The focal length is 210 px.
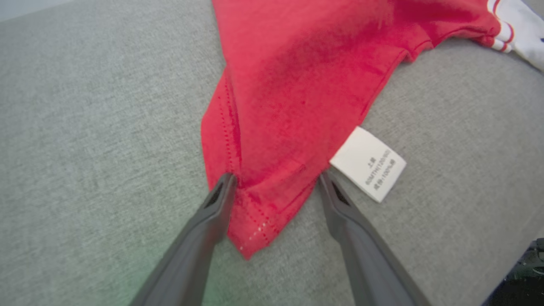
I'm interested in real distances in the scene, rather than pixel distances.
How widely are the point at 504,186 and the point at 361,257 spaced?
114 mm

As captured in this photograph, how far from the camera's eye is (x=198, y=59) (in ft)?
0.437

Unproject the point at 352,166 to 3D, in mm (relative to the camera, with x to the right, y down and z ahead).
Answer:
(42, 10, 107)

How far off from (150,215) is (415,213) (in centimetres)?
12.3

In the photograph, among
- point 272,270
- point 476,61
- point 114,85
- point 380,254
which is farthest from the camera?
point 476,61

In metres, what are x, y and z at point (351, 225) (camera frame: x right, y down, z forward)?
(0.028, 0.027, 0.072)

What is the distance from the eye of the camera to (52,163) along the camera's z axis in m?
0.098

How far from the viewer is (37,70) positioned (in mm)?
141

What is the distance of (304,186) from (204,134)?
55 mm

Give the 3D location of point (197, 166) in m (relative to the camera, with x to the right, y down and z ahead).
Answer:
(-0.034, 0.009, 0.098)

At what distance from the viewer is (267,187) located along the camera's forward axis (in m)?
0.095

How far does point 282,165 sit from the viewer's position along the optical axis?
0.329ft

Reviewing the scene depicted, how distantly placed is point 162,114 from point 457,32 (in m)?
0.210

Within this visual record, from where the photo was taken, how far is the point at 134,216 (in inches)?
3.41

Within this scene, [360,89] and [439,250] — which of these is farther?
[360,89]

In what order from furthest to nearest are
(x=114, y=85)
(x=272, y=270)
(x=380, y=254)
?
(x=114, y=85) > (x=272, y=270) > (x=380, y=254)

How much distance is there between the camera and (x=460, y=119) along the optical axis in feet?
0.422

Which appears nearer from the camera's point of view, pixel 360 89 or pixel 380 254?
pixel 380 254

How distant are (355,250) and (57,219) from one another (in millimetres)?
119

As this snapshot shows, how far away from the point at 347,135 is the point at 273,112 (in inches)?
1.63

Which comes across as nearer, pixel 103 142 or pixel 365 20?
pixel 103 142

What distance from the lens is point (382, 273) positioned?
0.187 feet

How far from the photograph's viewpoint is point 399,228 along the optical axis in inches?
3.91
